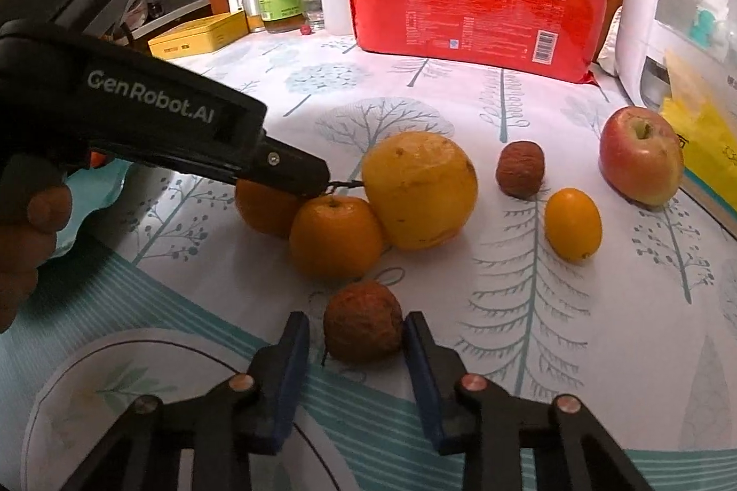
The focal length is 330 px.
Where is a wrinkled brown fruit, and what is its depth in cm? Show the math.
Pixel: (363, 322)
Opposite edges: (360, 280), (366, 364)
Apparent span = sqrt((366 - 360)^2 + (364 - 280)^2) = 84 px
Actual span: about 2.9 cm
Distance from the camera = focal length * actual span / apparent span = 330 * 2.9 / 84 = 11.4 cm
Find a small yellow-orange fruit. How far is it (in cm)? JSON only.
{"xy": [572, 222], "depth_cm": 12.8}
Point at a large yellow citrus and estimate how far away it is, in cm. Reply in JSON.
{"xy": [419, 188], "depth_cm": 12.2}
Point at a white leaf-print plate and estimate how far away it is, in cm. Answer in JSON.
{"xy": [104, 396], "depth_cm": 10.9}
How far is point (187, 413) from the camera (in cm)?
6.4
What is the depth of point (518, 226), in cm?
15.9
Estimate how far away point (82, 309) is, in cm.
14.1
